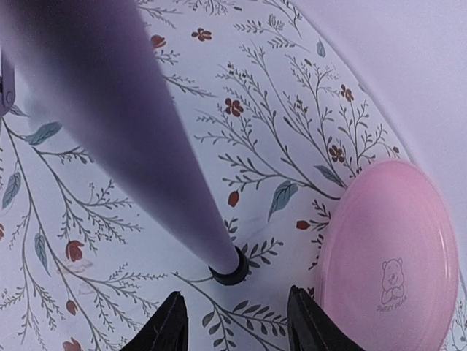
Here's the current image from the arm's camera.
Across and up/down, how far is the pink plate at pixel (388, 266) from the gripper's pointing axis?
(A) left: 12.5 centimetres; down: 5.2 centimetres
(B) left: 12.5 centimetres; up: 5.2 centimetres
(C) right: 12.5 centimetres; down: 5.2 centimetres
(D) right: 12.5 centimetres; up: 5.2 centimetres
(C) right: 12.5 centimetres; down: 5.2 centimetres

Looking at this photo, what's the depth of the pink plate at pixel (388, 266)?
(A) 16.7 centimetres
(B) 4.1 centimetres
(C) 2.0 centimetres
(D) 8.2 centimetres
(A) 16.7 centimetres

